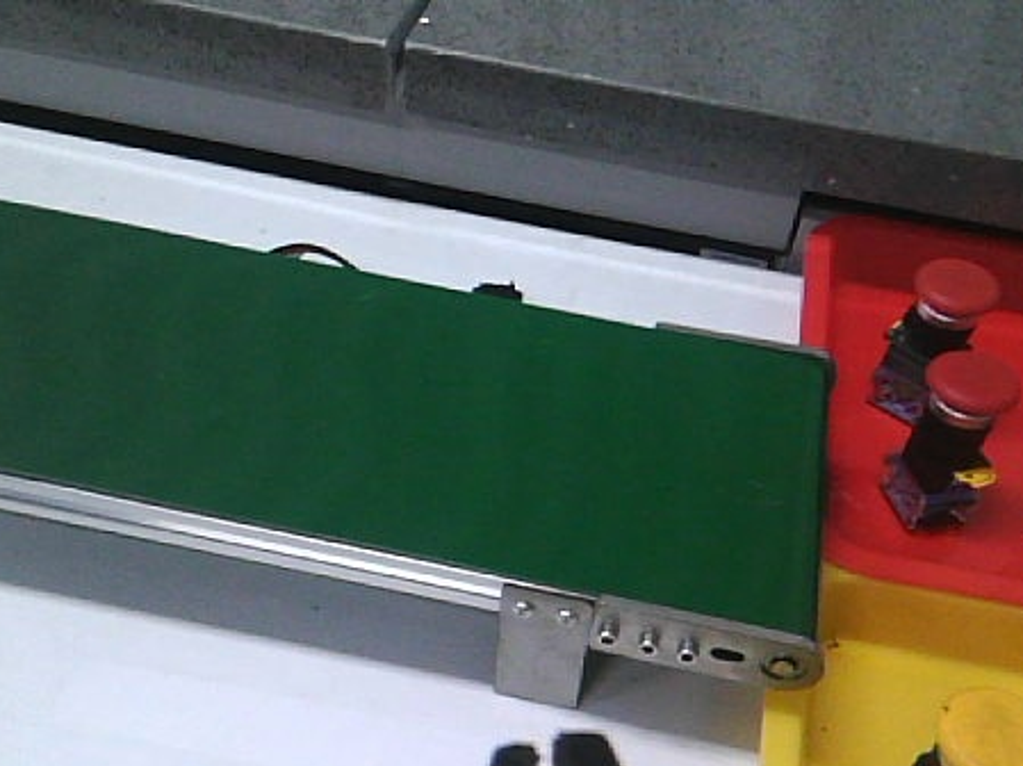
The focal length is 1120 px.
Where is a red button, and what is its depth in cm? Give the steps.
Pixel: (953, 286)
Edge pixels: (918, 269), (994, 306)
Span in the image = √((994 - 918)² + (306 - 269)²) = 85 px
Real span ≈ 3.7 cm
Distance = focal length × real span / span in the image = 1120 × 3.7 / 85 = 48.8 cm
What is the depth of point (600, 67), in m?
0.576
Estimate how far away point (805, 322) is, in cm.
55.9
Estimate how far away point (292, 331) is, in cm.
46.3
